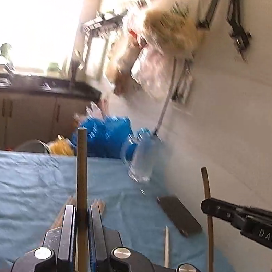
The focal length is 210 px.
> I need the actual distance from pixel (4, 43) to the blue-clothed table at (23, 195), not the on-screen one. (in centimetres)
155.5 cm
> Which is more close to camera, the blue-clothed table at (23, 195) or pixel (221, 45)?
the blue-clothed table at (23, 195)
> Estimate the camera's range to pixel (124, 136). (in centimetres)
92.6 cm
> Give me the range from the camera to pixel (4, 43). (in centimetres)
139.4 cm
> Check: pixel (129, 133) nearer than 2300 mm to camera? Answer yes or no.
yes
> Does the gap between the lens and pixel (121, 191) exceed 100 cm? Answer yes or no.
no
